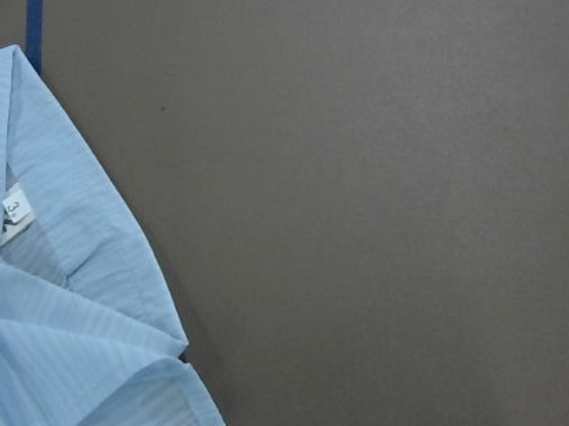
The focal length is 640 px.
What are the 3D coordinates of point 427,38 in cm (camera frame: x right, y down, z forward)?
(7.3, -9.0, 33.3)

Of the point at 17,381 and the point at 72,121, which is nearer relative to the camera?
the point at 17,381

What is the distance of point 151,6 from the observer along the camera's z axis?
1.171 feet

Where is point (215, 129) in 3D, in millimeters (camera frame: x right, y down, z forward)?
(-36, -43, 327)

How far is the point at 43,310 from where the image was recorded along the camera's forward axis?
299 millimetres

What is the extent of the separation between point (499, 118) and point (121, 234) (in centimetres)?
19.1

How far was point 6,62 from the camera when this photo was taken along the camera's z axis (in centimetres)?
35.2

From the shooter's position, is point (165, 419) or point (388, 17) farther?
point (388, 17)

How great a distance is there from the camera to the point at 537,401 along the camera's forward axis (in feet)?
0.88

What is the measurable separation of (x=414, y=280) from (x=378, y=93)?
9.7cm

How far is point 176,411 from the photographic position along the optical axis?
0.913 ft

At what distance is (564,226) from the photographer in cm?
29.3

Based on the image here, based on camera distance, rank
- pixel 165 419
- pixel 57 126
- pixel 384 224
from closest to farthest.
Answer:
pixel 165 419, pixel 384 224, pixel 57 126

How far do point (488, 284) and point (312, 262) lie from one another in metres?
0.08

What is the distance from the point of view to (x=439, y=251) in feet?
0.96

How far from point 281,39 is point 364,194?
0.10 metres

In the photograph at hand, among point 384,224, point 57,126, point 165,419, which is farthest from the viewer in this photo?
point 57,126

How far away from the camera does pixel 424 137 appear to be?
31.4 centimetres

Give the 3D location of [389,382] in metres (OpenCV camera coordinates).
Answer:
(0.044, 0.071, 0.278)

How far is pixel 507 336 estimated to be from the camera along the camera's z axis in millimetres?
278

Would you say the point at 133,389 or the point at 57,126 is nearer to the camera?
the point at 133,389

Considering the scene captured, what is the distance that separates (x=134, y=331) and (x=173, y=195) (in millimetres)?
69

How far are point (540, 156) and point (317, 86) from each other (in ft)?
0.36
